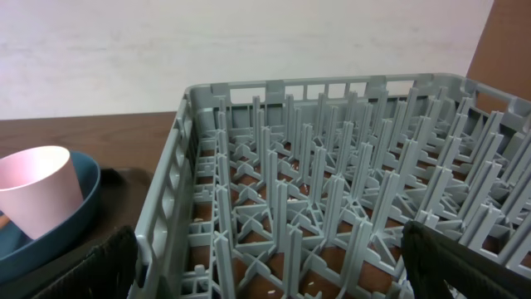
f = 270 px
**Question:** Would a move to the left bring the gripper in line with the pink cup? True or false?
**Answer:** true

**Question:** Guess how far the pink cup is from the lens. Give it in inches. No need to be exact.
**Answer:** Depth: 10 in.

